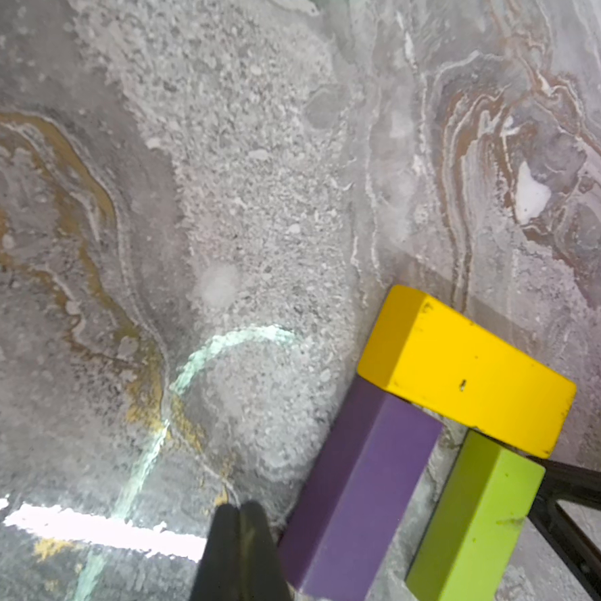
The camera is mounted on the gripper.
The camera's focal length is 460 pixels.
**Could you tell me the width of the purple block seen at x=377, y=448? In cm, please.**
~3.2 centimeters.

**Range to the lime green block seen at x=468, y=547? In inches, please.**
~6.3 inches.

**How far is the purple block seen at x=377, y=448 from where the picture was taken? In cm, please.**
~13.6 centimeters.

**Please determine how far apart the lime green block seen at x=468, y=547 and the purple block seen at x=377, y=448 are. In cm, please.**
~6.2 centimeters.

